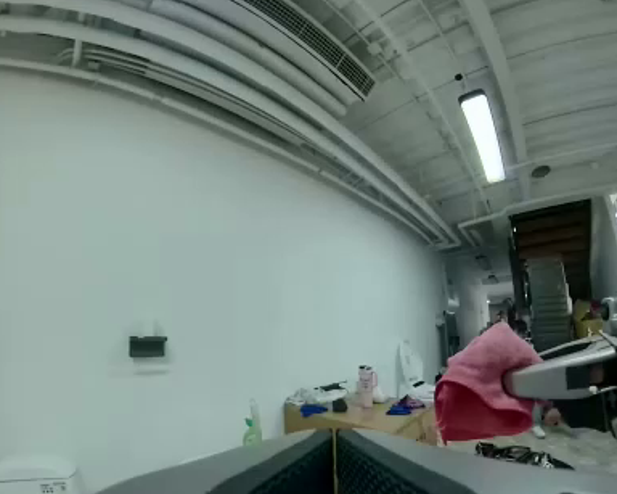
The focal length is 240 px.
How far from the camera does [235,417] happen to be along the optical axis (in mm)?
1114

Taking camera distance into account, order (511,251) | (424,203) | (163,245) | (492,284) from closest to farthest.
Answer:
(163,245) → (424,203) → (511,251) → (492,284)

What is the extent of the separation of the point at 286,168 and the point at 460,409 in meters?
2.011

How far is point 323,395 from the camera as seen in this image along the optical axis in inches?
54.07

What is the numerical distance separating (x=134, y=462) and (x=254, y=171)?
1.856m

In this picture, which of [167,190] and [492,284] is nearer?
[167,190]

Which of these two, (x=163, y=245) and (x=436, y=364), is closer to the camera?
(x=163, y=245)

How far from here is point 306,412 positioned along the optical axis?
116.6 cm

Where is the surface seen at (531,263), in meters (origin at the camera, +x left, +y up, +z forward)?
(-2.866, -0.032, 2.455)

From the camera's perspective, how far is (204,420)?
101.2 cm

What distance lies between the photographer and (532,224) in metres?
2.846

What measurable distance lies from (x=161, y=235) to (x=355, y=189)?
5.625ft

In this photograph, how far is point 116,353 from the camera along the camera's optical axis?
89.6cm

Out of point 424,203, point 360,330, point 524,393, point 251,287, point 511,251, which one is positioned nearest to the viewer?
point 524,393

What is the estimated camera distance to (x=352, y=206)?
2.446 m

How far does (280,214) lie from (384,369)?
1749mm

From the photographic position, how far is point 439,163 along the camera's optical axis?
2465 millimetres

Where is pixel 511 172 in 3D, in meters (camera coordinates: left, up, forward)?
(-2.291, 1.007, 2.341)

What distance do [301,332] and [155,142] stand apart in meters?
1.499

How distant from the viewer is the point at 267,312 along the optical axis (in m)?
1.477

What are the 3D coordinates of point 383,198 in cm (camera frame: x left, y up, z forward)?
(-80.8, 55.3, 266.4)

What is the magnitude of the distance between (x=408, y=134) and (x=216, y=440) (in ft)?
9.173
